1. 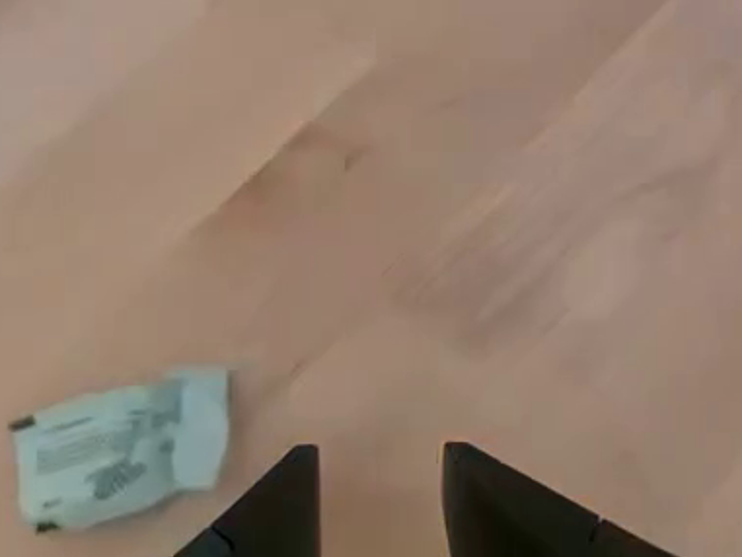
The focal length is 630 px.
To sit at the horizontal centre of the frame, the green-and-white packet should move right.
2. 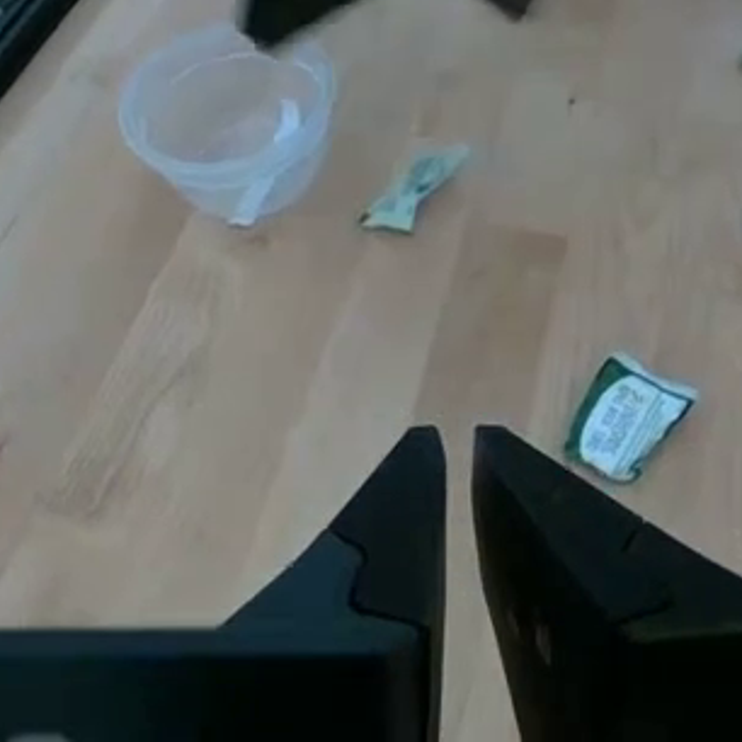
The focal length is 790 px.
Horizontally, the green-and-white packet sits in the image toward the right.
